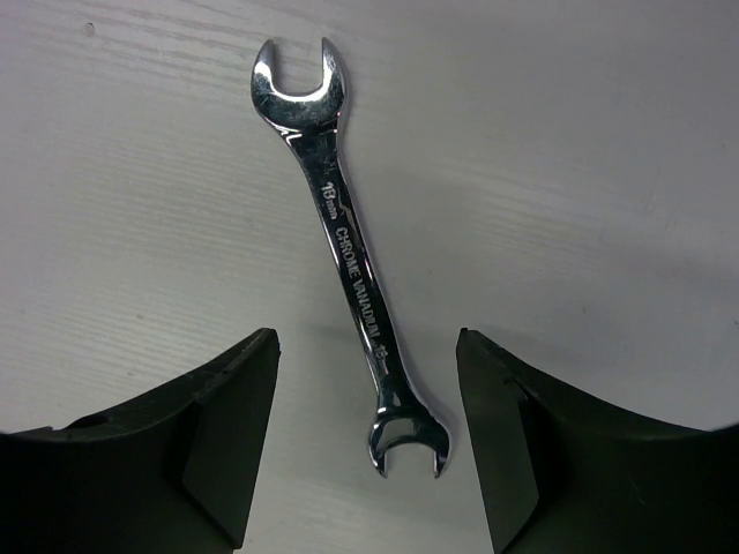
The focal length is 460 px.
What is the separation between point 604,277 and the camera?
0.538 feet

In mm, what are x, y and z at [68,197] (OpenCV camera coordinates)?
(-110, -29, 167)

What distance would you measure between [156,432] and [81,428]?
1.2cm

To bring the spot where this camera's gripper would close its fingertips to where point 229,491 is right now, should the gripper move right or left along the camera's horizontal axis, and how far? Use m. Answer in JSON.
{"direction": "left", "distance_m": 0.030}

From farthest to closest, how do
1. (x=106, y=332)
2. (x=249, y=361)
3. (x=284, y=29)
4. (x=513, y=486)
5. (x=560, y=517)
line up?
(x=106, y=332)
(x=284, y=29)
(x=249, y=361)
(x=513, y=486)
(x=560, y=517)

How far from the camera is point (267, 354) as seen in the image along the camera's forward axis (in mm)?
136

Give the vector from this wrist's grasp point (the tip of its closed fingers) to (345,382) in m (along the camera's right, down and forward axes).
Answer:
(-0.008, 0.021, 0.029)

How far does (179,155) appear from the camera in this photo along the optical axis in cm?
16.1

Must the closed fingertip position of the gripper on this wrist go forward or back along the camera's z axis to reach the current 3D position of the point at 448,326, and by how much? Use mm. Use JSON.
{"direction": "forward", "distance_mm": 22}

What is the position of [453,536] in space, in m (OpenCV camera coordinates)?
(0.038, 0.112, 0.193)

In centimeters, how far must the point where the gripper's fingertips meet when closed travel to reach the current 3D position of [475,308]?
4.6

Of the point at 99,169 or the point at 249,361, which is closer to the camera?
the point at 249,361

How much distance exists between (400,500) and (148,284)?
134 mm

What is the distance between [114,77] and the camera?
156 millimetres

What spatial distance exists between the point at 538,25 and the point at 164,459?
159mm

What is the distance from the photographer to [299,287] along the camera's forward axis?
0.559 ft

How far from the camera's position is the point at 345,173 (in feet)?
0.523

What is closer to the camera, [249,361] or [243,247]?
[249,361]

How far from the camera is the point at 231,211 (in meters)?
0.165

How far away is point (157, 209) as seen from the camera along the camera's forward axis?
0.166 meters

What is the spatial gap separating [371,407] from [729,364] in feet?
0.448

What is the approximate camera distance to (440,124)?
154 millimetres

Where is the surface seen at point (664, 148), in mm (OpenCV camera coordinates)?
(102, -43, 153)

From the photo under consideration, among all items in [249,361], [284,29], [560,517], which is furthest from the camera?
[284,29]

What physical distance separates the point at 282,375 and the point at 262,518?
0.069 m

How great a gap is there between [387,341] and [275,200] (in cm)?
6.6

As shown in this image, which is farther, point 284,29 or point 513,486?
point 284,29
